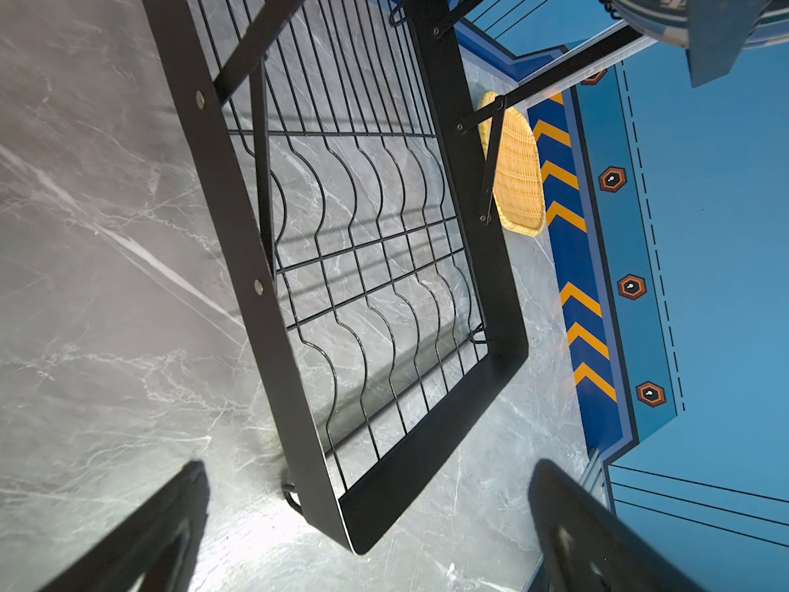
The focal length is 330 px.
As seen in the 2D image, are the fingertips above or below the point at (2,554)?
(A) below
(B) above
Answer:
B
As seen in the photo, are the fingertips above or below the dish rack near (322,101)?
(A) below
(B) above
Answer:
A
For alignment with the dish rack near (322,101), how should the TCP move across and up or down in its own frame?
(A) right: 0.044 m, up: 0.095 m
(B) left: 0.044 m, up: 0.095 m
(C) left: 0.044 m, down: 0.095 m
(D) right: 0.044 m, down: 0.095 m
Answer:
B
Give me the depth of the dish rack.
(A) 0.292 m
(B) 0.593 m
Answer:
A
